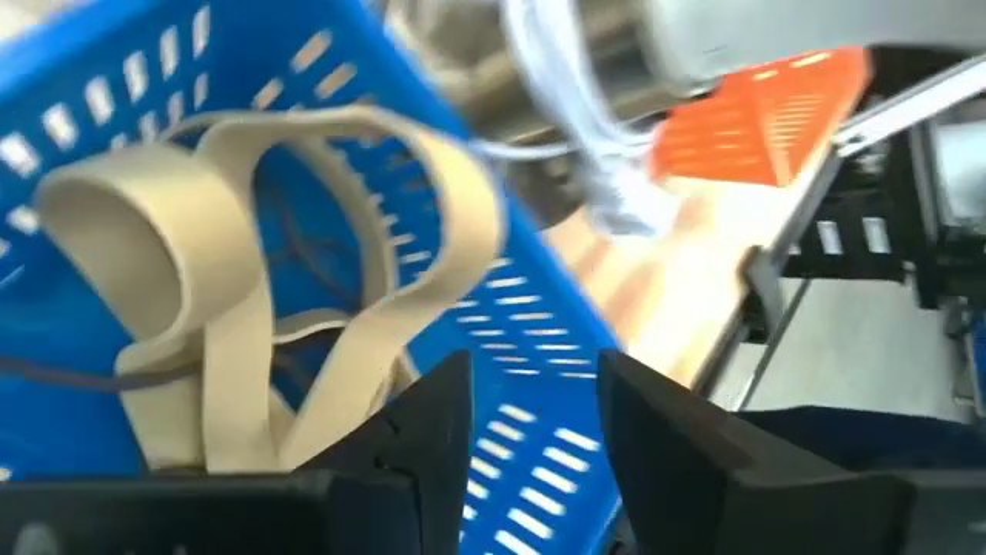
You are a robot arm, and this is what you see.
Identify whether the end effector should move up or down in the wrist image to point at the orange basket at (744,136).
Up
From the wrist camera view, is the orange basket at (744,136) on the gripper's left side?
No
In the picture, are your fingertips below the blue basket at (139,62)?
Yes
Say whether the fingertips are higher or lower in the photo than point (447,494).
Higher
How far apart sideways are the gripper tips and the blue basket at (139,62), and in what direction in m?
Left 0.070 metres
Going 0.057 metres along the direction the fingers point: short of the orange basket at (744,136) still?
Yes
